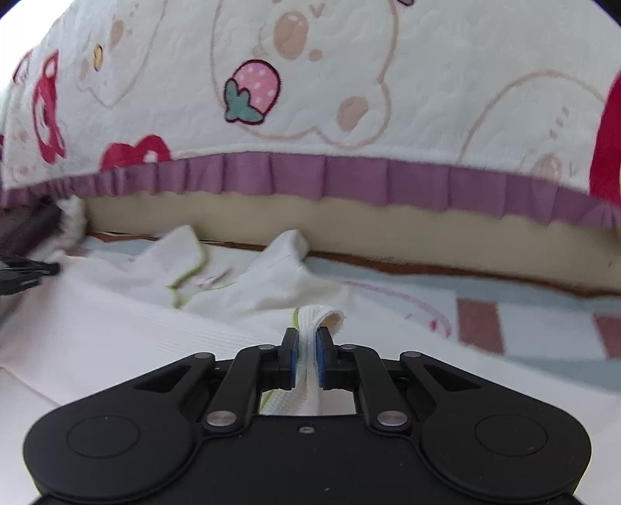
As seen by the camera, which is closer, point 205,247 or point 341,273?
point 341,273

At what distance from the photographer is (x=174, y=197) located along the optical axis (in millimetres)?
359

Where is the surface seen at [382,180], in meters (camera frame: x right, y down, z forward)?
(0.072, -0.083, 0.255)

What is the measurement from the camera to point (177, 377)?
0.08m

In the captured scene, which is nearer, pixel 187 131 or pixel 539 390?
pixel 539 390

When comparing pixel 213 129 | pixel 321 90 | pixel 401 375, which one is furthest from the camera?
pixel 213 129

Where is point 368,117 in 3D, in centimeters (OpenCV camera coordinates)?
(5.5, -13.4, 22.5)

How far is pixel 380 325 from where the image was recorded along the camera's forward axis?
9.17 inches

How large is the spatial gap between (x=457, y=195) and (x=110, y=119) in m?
0.46

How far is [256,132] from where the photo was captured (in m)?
0.27

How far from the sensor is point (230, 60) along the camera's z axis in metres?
0.23

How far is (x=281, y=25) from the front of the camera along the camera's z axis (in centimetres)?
19.2

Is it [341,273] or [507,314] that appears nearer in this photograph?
[507,314]

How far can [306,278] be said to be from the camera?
25.2 cm

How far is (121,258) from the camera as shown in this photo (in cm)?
38.5

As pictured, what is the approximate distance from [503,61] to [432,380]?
0.25 metres

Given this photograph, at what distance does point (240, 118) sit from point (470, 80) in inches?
8.80

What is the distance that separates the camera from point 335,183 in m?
0.27

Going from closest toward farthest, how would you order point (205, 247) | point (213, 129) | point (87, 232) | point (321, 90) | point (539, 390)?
1. point (539, 390)
2. point (321, 90)
3. point (213, 129)
4. point (205, 247)
5. point (87, 232)

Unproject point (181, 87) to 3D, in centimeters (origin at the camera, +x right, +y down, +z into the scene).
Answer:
(-14.1, -20.5, 25.6)

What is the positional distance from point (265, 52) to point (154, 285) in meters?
0.27

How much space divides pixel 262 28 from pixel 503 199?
278mm

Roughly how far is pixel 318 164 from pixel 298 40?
125 mm
